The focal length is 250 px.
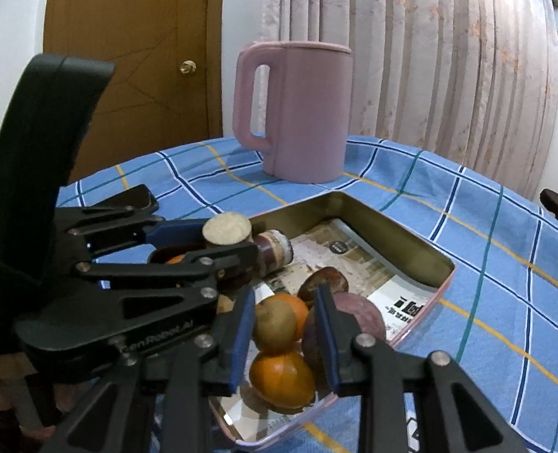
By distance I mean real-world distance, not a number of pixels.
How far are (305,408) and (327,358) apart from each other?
0.077 meters

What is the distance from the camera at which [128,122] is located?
0.824 metres

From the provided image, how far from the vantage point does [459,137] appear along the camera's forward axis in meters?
1.021

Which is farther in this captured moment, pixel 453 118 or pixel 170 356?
pixel 453 118

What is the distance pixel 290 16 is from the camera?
2.221 ft

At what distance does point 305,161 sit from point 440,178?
21.4cm

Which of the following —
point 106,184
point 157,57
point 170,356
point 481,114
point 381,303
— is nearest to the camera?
point 170,356

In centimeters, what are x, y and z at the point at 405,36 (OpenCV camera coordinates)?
(55.8, -85.2, 78.2)

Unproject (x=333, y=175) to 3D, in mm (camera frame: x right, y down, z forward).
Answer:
(85, -80, 387)

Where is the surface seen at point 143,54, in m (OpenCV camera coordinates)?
(-0.522, -0.665, 0.701)

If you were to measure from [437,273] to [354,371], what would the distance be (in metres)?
0.163

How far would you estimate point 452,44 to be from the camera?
769 millimetres

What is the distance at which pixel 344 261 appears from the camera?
235 mm

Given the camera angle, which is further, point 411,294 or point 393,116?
point 393,116

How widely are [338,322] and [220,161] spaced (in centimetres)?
36.8

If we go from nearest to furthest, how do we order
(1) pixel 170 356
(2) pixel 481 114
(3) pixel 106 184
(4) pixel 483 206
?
(1) pixel 170 356
(4) pixel 483 206
(3) pixel 106 184
(2) pixel 481 114

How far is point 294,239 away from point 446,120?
129.7 centimetres

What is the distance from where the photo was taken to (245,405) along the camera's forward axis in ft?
0.407

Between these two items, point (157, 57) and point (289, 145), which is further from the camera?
point (157, 57)

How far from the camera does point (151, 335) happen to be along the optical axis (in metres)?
0.072

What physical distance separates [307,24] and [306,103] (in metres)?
0.672

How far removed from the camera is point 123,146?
86.1cm

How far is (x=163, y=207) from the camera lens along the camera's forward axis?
30.7 centimetres
